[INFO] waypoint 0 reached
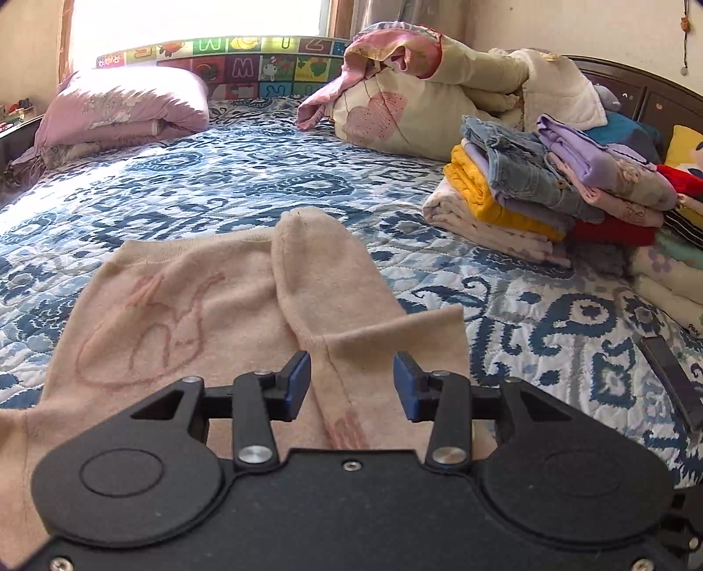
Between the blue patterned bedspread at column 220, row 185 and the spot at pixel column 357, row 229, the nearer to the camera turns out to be the spot at pixel column 357, row 229.
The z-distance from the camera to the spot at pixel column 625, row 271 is 453 mm.
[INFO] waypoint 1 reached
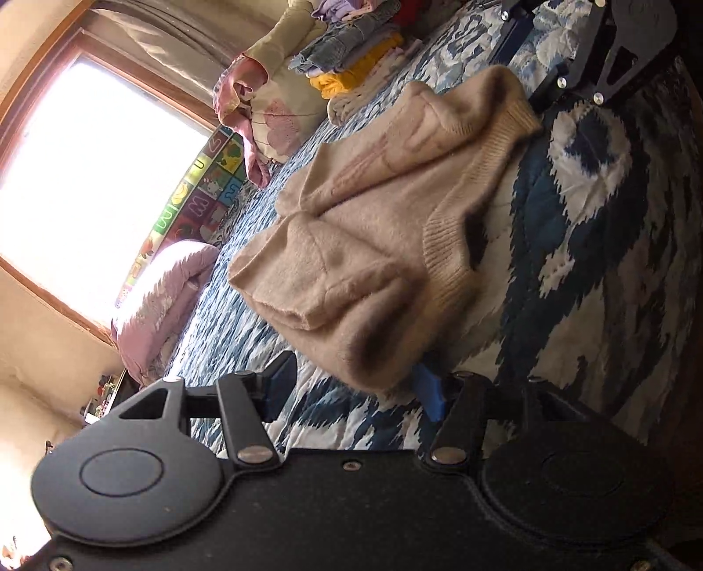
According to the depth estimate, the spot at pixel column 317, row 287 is 198 mm from the camera.
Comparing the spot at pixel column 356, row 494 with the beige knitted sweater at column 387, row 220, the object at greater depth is the beige knitted sweater at column 387, row 220.
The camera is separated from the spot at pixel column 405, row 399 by 141 mm.
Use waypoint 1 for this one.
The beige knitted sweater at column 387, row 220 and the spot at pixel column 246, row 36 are 2196 mm apart.
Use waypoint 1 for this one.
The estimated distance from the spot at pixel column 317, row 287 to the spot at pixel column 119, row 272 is 1946 mm.
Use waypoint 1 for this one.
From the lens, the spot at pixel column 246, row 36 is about 1581 mm away.
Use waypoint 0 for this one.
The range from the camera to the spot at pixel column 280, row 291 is 300 mm.
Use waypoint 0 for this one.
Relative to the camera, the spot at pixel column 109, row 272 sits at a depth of 297 mm.
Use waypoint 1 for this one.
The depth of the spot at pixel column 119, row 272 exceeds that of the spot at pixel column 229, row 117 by 630 mm.
